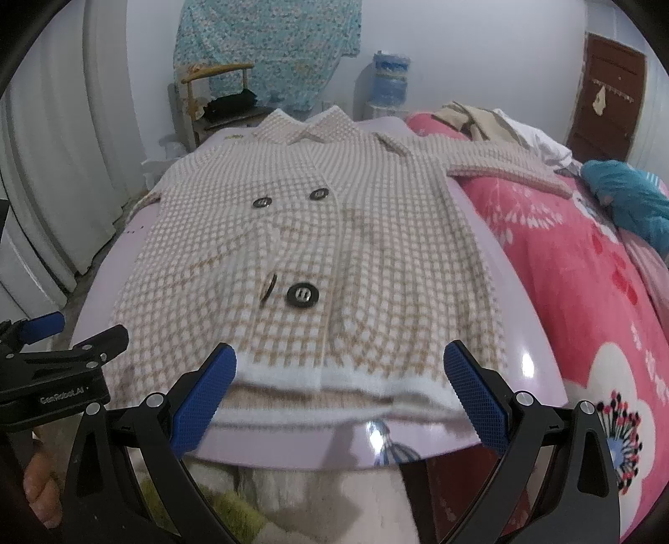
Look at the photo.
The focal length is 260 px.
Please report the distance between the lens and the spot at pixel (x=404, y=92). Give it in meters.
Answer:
1.336 meters
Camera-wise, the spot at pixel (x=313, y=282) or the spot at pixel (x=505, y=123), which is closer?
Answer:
the spot at pixel (x=313, y=282)
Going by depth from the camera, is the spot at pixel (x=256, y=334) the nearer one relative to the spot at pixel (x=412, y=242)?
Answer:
yes
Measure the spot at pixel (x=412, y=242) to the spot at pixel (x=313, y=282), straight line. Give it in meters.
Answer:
0.126 meters
